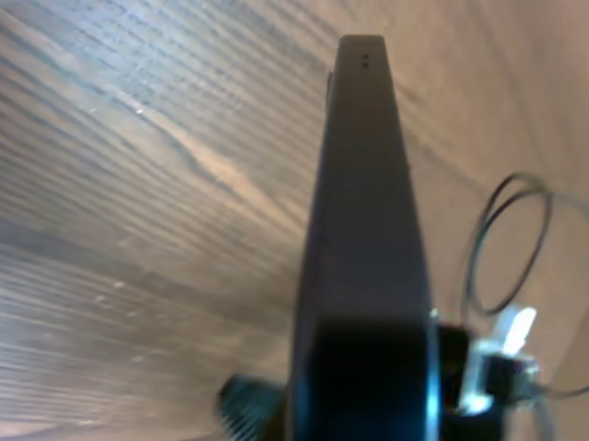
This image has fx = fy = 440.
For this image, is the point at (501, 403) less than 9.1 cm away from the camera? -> Nope.
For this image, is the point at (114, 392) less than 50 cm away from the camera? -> Yep.
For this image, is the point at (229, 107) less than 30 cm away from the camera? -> Yep.
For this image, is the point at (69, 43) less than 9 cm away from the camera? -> Nope.
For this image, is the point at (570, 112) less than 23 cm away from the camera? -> Nope.
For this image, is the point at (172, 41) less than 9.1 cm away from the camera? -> Nope.
